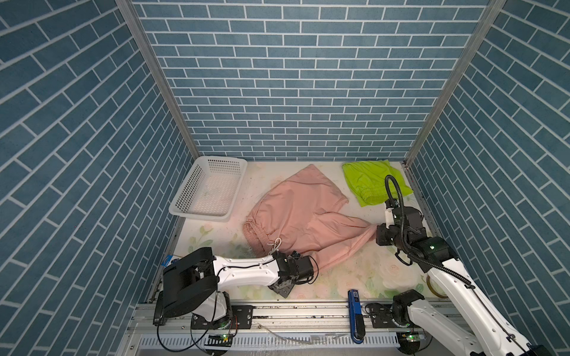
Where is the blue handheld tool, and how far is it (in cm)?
(354, 296), 76.6 cm
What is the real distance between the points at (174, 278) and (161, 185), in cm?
60.6
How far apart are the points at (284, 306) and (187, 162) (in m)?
0.86
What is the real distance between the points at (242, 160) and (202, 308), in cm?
71.5
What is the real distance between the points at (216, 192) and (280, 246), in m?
0.47
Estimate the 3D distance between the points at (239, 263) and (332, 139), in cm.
84.6
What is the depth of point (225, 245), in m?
0.93
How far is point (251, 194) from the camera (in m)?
1.11
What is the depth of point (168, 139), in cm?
99.1
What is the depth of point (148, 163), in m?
0.84
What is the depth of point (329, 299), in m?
0.81
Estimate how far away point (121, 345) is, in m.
0.71
